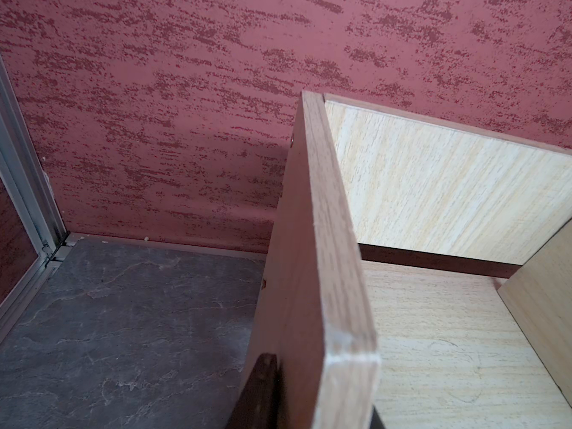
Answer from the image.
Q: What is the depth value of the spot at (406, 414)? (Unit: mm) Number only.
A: 154
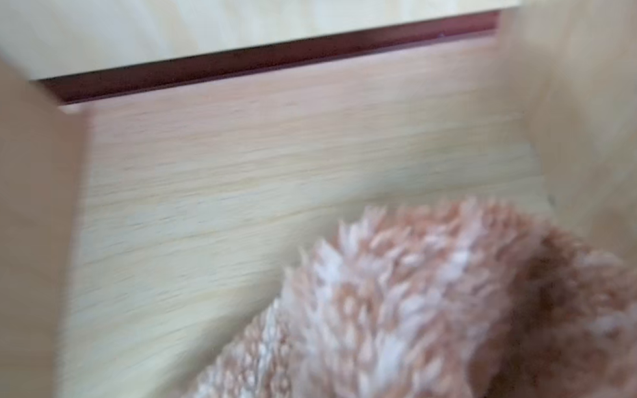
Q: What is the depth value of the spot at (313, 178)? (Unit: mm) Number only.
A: 179
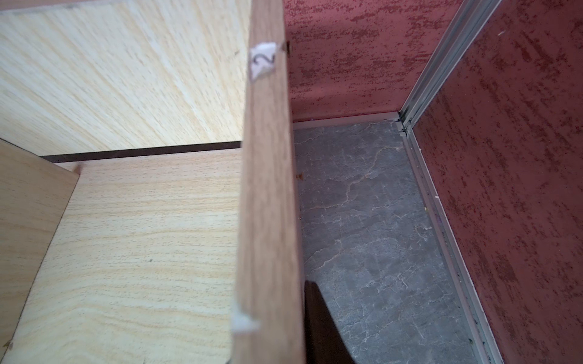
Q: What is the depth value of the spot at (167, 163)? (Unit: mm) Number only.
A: 168
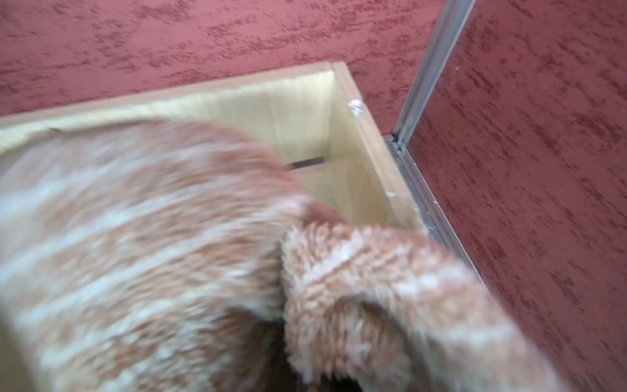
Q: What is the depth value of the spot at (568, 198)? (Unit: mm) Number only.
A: 298
